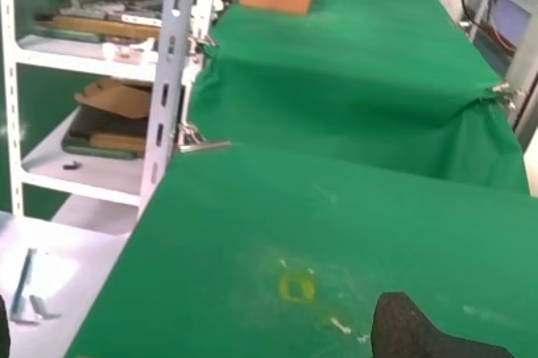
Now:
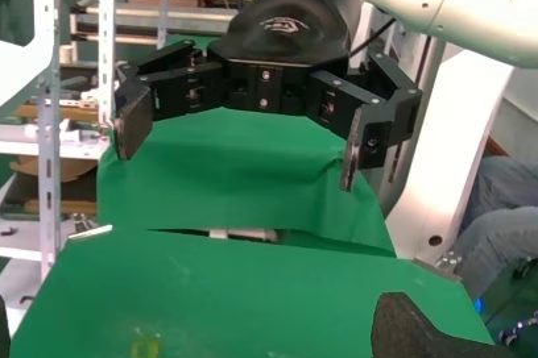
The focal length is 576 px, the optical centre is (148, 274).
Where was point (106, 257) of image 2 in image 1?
[229, 175]
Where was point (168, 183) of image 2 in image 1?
[269, 115]
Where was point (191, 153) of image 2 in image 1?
[303, 80]
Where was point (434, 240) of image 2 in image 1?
out of view
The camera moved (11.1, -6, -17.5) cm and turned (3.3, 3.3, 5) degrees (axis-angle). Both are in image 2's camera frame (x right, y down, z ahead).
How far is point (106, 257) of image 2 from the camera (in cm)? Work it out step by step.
In image 1: (229, 175)
Lens distortion: small
With the camera's turn undone = (229, 175) rotated by (-3.3, -3.3, -5) degrees = (188, 204)
Disparity in x = 188 - 106 = 82 px
Pixels from centre = 188 - 148 = 40 px
Depth = (focal length × move right - pixels from centre × move ahead) / disparity = (576 × 11.1 - 40 × (-17.5)) / 82 = (6393.6 - (-700)) / 82 = 7093.6 / 82 = 86.5 cm
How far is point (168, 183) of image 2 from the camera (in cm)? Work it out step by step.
In image 1: (269, 115)
Lens distortion: small
With the camera's turn undone = (269, 115) rotated by (-3.3, -3.3, -5) degrees = (221, 143)
Disparity in x = 221 - 168 = 53 px
Pixels from centre = 221 - 148 = 73 px
Depth = (focal length × move right - pixels from centre × move ahead) / disparity = (576 × 11.1 - 73 × (-17.5)) / 53 = (6393.6 - (-1277.5)) / 53 = 7671.1 / 53 = 144.7 cm
